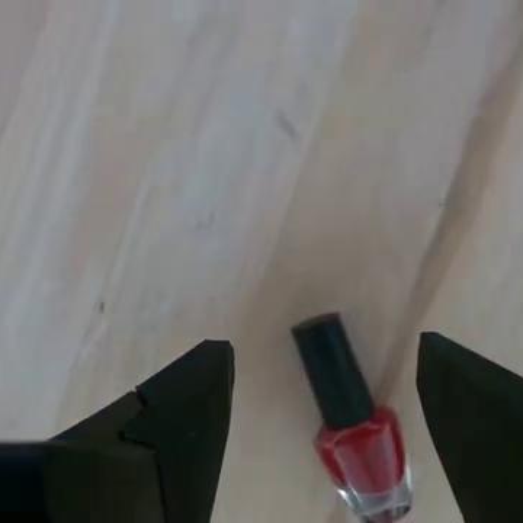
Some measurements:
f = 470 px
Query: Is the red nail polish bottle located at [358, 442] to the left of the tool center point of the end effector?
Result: No
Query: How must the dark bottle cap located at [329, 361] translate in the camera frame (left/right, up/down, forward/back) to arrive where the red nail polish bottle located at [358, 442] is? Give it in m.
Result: right by 0.008, then down by 0.024, then back by 0.002
